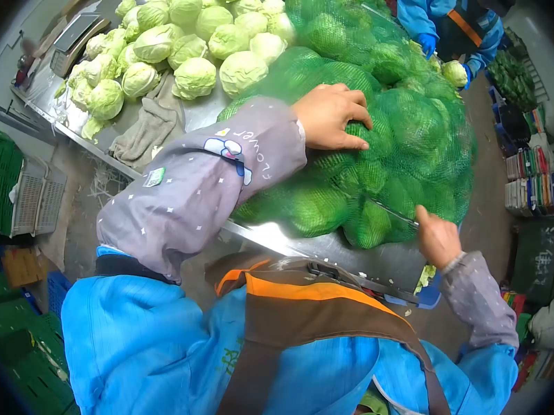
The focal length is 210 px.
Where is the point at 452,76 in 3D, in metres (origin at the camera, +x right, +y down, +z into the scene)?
(0.790, -0.593, 0.568)

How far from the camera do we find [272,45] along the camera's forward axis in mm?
451

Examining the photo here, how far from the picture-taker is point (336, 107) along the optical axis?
0.222 meters

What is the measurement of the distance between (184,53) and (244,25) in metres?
0.196

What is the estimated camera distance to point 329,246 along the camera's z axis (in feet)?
1.705

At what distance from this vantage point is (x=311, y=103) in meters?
0.233

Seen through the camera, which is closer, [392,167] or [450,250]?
[450,250]

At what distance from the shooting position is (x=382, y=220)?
42.9 centimetres

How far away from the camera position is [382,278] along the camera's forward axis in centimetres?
54.0

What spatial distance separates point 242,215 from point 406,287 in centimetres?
54.7

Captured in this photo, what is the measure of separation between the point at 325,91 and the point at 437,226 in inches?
11.12

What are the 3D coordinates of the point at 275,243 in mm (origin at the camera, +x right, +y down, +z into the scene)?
(-3, 84, 494)

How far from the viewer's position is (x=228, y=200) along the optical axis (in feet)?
0.647

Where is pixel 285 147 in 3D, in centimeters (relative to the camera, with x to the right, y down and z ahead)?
(0.7, -5.3, 18.5)

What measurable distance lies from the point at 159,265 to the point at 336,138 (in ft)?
0.745

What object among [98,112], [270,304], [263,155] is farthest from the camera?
[98,112]

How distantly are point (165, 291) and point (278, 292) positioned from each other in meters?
0.131

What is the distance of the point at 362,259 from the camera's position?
1.740ft

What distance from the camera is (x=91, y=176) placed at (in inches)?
45.09

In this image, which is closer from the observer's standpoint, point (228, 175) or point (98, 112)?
point (228, 175)

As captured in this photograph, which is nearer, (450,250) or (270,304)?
(270,304)

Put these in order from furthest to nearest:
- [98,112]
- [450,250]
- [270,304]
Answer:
[98,112] → [450,250] → [270,304]

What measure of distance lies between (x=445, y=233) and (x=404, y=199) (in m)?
0.180
